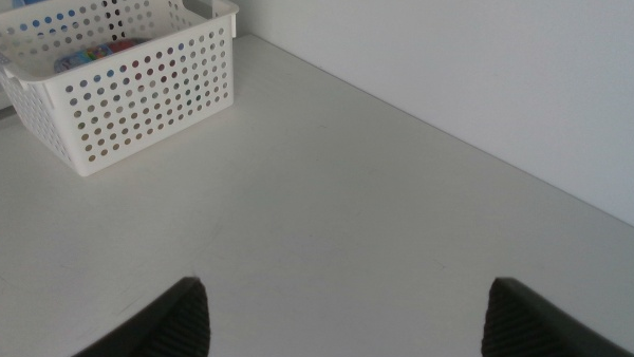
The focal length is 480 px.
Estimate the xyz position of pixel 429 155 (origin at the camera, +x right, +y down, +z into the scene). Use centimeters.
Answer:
(15.5, -3.1, 65.4)

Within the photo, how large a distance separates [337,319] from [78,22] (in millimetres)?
518

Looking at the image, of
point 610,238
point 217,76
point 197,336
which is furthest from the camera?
point 217,76

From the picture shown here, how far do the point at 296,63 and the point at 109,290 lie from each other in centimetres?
51.4

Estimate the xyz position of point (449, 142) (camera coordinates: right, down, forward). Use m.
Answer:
(0.189, -0.052, 0.680)

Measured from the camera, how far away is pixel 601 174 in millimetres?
564

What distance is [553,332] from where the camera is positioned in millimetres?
87

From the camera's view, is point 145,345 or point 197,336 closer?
point 145,345

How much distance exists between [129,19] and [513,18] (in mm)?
522

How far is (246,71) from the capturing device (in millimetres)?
819

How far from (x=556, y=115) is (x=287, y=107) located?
37.4 cm

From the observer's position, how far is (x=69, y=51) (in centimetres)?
65.6

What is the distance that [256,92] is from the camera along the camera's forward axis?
2.523 feet

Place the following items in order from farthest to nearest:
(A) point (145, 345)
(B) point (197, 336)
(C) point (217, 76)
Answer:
(C) point (217, 76)
(B) point (197, 336)
(A) point (145, 345)

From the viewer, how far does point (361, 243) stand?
533mm

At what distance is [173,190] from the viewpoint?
588 mm

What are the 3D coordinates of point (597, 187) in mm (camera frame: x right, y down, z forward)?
(339, 11, 576)

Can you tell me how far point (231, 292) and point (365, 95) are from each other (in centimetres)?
41.4

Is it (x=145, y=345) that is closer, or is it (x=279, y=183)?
(x=145, y=345)

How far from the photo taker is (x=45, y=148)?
0.642 m

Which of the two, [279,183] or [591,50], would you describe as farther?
[279,183]

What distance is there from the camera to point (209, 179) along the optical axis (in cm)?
60.8

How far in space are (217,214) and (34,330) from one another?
209mm
